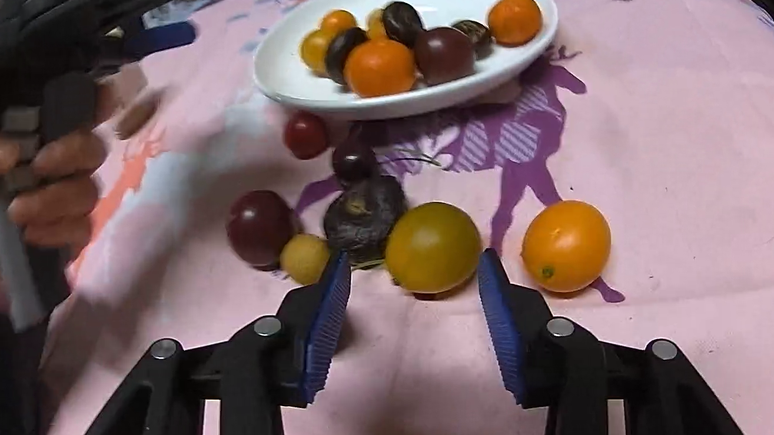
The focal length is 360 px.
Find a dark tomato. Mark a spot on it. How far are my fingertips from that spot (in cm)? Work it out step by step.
Where the fingertips would meet: pixel (418, 267), depth ≈ 12.9 cm
Dark tomato: pixel (444, 55), depth ≈ 21.8 cm
Forward = object depth - fingertip depth = 21.8 - 12.9 = 8.9 cm
Right of the fingertips ≈ 1.7 cm
Down from the fingertips ≈ -10.6 cm
Straight-line distance = sqrt(forward^2 + right^2 + down^2) = sqrt(8.9^2 + 1.7^2 + (-10.6)^2) = 13.9 cm
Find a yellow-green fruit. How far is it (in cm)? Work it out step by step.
Location: (432, 256)
Opposite edges: (421, 294), (446, 203)
Span in the image = sqrt((446 - 421)^2 + (294 - 203)^2) = 94 px
Actual span ≈ 3.9 cm
Depth = focal length * actual span / span in the image = 360 * 3.9 / 94 = 14.9 cm
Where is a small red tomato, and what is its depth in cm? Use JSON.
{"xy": [306, 135], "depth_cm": 22.2}
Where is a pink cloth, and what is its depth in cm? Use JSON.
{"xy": [678, 131], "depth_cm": 18.5}
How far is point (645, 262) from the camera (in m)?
0.140
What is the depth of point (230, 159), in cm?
24.4
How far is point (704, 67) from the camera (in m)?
0.218
